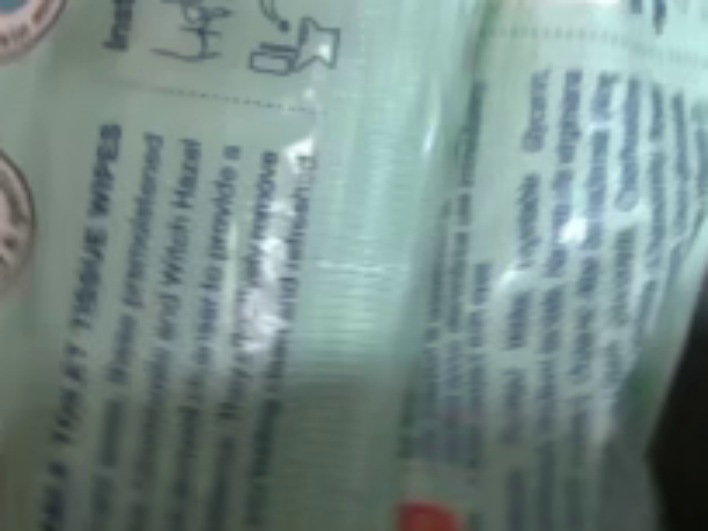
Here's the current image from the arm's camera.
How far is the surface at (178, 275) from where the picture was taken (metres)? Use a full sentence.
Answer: The distance between the lens and the surface at (178, 275) is 0.078 metres.
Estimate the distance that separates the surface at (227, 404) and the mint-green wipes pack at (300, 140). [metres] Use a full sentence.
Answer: The surface at (227, 404) and the mint-green wipes pack at (300, 140) are 0.019 metres apart.
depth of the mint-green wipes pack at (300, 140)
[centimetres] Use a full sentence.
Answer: The mint-green wipes pack at (300, 140) lies at roughly 7.8 centimetres from the camera.
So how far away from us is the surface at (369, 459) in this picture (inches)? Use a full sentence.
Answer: The z-distance from the camera to the surface at (369, 459) is 3.2 inches.
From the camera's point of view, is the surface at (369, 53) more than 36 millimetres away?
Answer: Yep.
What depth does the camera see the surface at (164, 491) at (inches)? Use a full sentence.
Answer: The range from the camera to the surface at (164, 491) is 3.1 inches.
